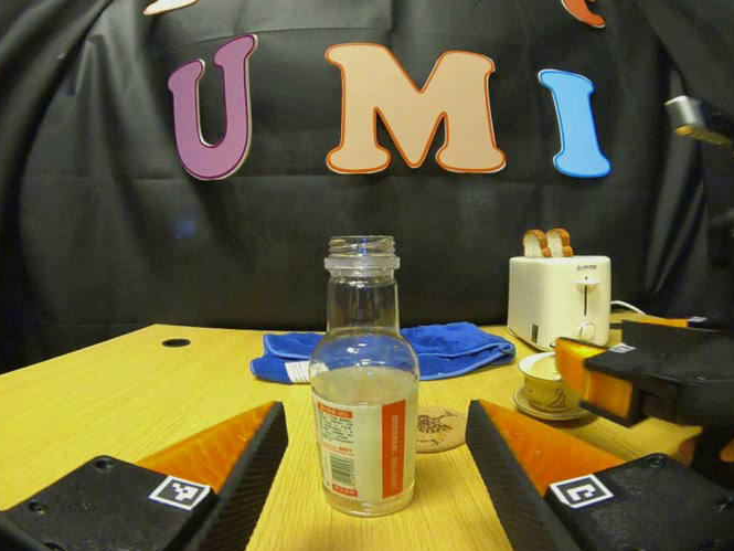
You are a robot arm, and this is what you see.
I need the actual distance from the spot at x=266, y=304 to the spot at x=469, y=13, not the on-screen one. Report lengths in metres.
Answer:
I'd say 0.826 m.
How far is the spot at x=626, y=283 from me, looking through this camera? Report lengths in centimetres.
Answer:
63.3 cm.
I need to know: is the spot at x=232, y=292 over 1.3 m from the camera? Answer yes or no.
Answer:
No.
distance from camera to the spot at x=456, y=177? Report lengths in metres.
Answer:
Close to 0.596 m.
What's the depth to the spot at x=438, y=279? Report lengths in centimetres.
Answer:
Roughly 63.2 cm.
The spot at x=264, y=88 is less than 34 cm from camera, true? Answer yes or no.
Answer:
No.
